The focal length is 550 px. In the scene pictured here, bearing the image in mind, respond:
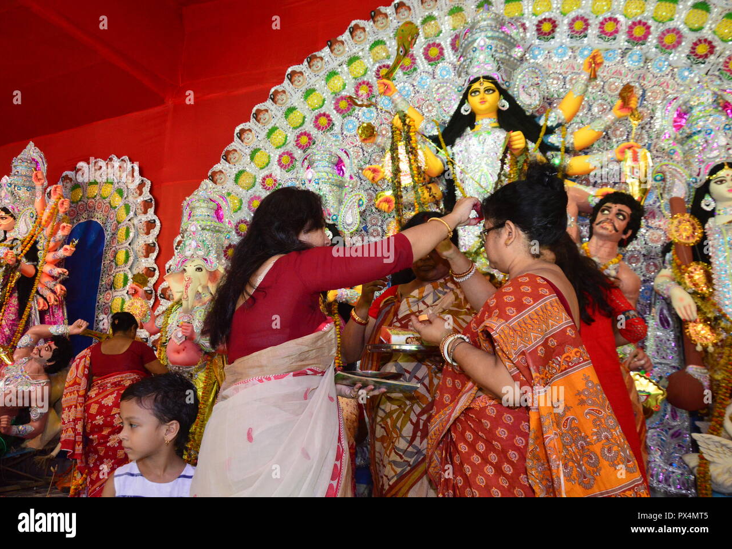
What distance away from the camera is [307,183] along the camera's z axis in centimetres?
410

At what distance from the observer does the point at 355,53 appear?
13.7 ft

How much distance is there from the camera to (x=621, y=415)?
2028 mm

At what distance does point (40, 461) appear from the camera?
15.6ft

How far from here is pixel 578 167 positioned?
3454 millimetres

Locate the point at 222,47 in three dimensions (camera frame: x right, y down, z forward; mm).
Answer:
(-1340, -2117, 5161)

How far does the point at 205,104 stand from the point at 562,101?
126 inches

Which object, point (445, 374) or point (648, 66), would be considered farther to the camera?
point (648, 66)

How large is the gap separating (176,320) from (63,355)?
153 cm

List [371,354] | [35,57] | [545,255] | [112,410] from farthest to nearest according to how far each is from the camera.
[35,57] → [112,410] → [371,354] → [545,255]

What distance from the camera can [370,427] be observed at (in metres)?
2.66

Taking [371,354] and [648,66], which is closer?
[371,354]

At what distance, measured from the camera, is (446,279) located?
2.65 meters

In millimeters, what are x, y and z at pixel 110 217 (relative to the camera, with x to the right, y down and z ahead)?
(-2453, -545, 5311)

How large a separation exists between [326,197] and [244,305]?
237 cm

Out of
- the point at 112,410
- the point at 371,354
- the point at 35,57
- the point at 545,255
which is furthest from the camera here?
the point at 35,57

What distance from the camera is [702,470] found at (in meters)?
2.85

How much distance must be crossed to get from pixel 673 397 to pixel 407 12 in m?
3.09

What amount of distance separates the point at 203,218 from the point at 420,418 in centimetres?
252

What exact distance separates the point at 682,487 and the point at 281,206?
2.76 metres

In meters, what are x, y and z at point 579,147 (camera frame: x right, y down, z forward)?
(1.35, -0.81, 3.52)

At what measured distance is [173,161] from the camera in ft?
16.9

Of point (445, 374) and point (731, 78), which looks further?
point (731, 78)
